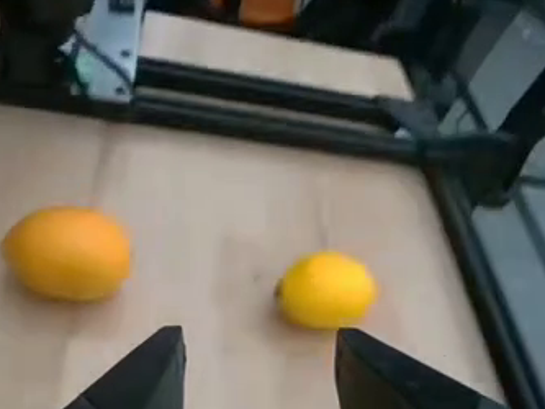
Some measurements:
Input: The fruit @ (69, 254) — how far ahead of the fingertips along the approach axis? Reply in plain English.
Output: The forward offset of the fruit @ (69, 254) from the gripper's fingertips along the gripper's pointing direction is 0.194 metres.
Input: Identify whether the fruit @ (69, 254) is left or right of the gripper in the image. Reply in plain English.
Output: To center on the fruit @ (69, 254), the arm must translate left.
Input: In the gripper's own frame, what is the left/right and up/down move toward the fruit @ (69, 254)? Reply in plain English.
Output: The in-plane displacement from the gripper axis to the fruit @ (69, 254) amounts to 0.095 metres to the left and 0.049 metres down.
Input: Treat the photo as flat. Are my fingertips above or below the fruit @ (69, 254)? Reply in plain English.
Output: In the photo, the fingertips are below the fruit @ (69, 254).
